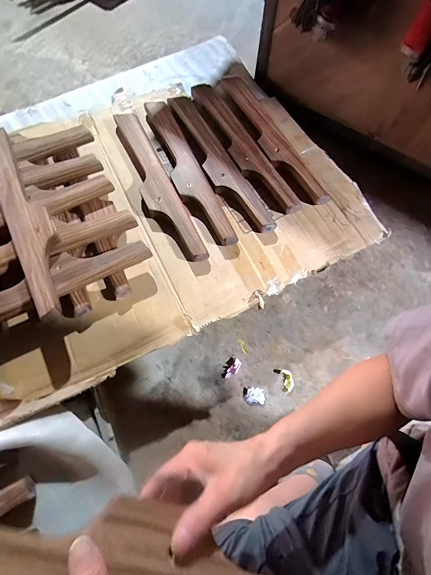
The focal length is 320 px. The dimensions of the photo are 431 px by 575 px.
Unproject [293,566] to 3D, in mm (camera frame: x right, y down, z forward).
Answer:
(94, 337, 383)

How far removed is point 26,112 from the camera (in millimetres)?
1084

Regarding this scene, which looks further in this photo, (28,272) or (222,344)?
(222,344)

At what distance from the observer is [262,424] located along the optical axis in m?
0.84

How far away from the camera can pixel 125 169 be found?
98.5cm

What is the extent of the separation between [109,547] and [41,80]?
1805 millimetres

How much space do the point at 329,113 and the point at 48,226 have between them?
1.17 metres

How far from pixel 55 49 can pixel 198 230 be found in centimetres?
131.7

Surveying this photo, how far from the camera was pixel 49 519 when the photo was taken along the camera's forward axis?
61.1 cm

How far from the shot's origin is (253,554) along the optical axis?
15.64 inches

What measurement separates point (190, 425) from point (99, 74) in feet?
5.24

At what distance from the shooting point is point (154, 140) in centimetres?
102.7

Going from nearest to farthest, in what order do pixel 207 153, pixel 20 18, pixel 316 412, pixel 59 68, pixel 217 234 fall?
1. pixel 316 412
2. pixel 217 234
3. pixel 207 153
4. pixel 59 68
5. pixel 20 18

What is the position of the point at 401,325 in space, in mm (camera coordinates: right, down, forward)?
(229, 47, 391)

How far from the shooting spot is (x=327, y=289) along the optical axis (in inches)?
40.03

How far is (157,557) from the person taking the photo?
0.27 metres

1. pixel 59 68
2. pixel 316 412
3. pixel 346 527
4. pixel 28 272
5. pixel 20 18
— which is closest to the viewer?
pixel 316 412

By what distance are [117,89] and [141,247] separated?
0.74 metres

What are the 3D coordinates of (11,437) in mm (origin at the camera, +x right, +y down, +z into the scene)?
(-396, 291, 616)

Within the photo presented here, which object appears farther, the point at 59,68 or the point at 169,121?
the point at 59,68

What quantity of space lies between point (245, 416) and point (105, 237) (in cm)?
60.5

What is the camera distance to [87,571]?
0.23m
